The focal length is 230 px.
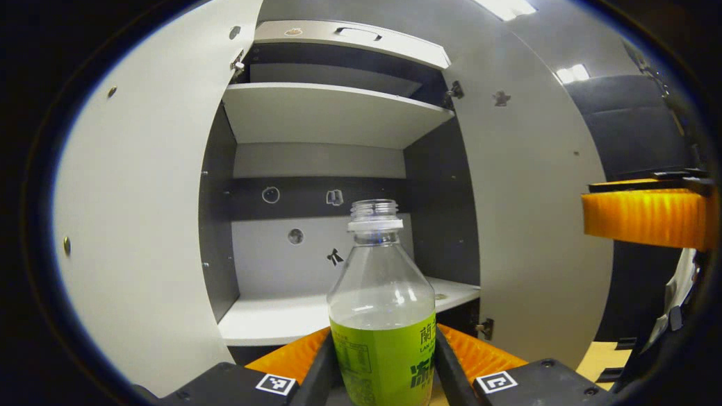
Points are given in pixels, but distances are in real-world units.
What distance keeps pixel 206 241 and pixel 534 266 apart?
1.731 ft

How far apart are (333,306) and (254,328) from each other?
10.49 inches

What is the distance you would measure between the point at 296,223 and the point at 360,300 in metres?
0.486

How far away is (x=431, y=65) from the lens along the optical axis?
0.451 metres

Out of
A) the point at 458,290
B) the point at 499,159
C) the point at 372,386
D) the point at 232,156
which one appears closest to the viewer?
the point at 372,386

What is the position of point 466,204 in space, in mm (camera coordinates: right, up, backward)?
(226, 0, -440)

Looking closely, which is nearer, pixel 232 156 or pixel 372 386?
pixel 372 386

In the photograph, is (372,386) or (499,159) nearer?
(372,386)

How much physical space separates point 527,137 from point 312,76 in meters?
0.533

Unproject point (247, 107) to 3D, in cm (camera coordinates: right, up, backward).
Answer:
(-23.9, 22.7, -37.9)

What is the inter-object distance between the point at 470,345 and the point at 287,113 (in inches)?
20.41

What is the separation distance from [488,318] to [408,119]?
54.3cm

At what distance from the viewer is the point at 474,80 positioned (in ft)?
1.206

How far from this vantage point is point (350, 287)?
106mm

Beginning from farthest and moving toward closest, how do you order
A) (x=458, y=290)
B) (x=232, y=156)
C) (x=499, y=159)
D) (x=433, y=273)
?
(x=433, y=273)
(x=232, y=156)
(x=458, y=290)
(x=499, y=159)

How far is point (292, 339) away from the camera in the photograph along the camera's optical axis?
24.6cm

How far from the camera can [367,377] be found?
84 mm

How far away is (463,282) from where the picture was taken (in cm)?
44.5

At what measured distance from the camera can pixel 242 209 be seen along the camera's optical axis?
1.685ft

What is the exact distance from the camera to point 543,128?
244mm

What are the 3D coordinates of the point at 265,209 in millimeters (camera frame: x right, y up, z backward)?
(-245, -14, -535)

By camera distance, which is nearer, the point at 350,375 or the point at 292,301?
the point at 350,375

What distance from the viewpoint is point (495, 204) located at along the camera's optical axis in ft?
1.156
